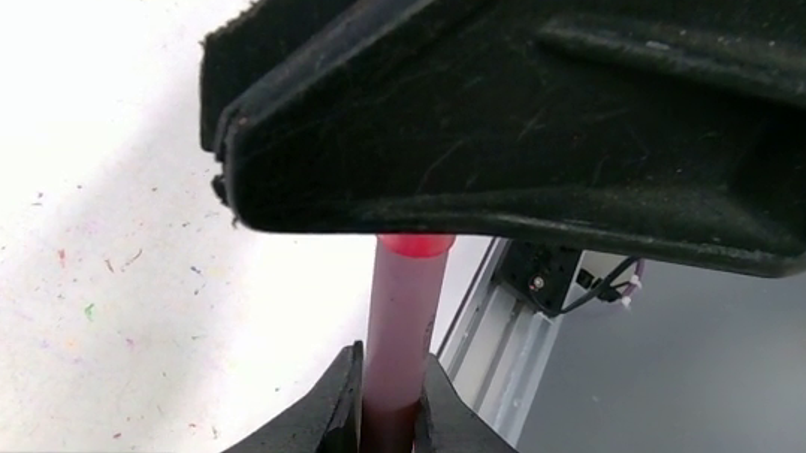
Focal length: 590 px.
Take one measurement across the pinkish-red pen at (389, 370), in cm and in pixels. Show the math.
Physical span: about 1.2 cm
Edge pixels: (363, 365), (423, 377)
Apparent span = sqrt((423 - 363)^2 + (377 - 365)^2) = 61 px
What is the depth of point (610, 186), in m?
0.075
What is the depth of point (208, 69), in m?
0.065
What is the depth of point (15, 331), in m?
0.335
